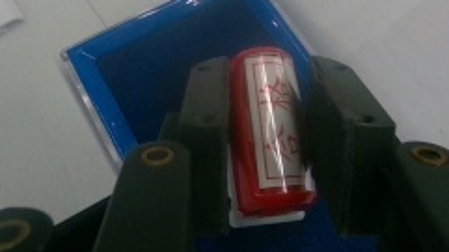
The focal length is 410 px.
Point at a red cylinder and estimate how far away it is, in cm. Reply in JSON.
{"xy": [274, 191], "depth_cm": 9.2}
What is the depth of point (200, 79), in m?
0.10
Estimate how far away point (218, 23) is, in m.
0.17
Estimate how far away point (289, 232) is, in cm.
13.7
